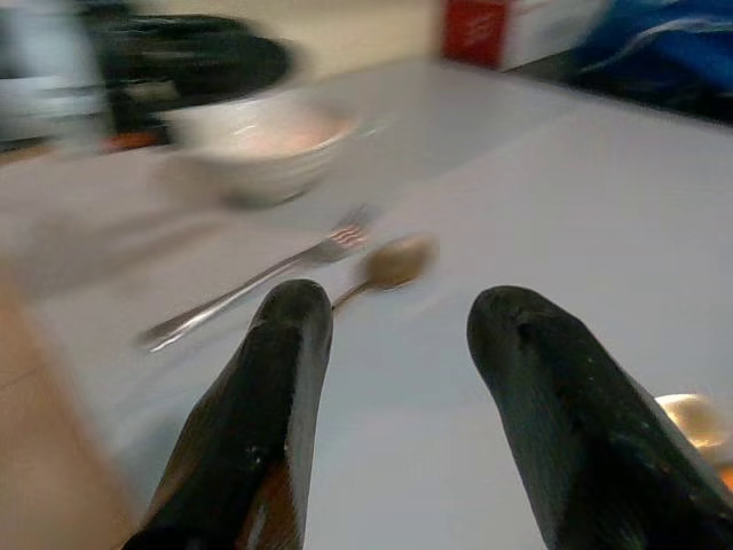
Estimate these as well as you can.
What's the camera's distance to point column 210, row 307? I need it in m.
I'd estimate 0.306 m.
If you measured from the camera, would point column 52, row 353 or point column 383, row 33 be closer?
Point column 52, row 353 is closest.
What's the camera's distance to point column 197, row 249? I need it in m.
0.361 m, roughly.
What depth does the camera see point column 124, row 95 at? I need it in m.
Its depth is about 0.203 m.
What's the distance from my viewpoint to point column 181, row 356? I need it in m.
0.274 m from the camera.
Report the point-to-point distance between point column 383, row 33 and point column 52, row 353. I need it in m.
It's about 0.703 m.
